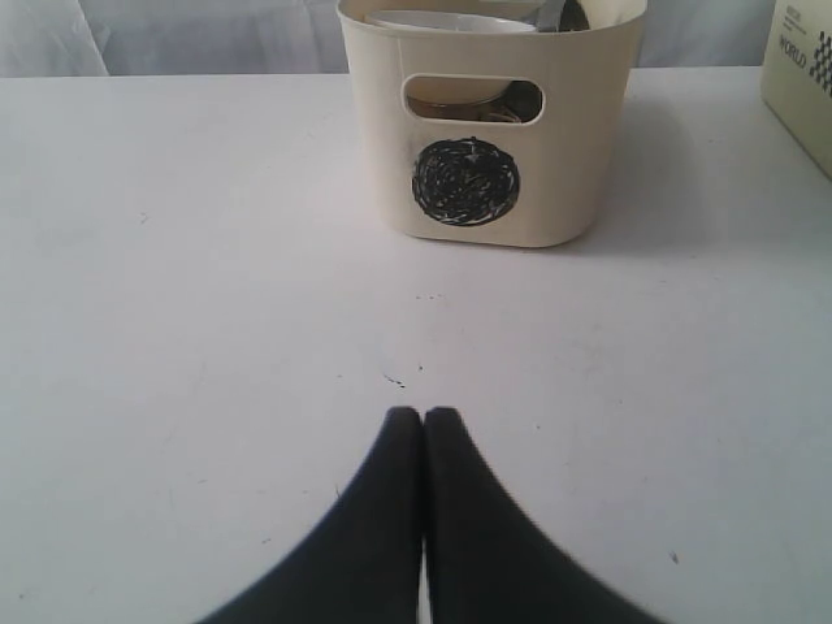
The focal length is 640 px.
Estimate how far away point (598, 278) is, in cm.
39.5
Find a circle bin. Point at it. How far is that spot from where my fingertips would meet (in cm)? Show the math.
Where the fingertips would meet: pixel (422, 453), depth ≈ 12.0 cm
Circle bin: pixel (518, 185), depth ≈ 38.4 cm
Ahead = object depth - fingertip depth = 38.4 - 12.0 = 26.4 cm
Right of the fingertips ≈ 6.1 cm
Down from the fingertips ≈ -9.1 cm
Straight-line distance = √(ahead² + right² + down²) = √(26.4² + 6.1² + (-9.1)²) = 28.6 cm
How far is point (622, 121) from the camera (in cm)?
56.7
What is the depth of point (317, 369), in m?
0.344
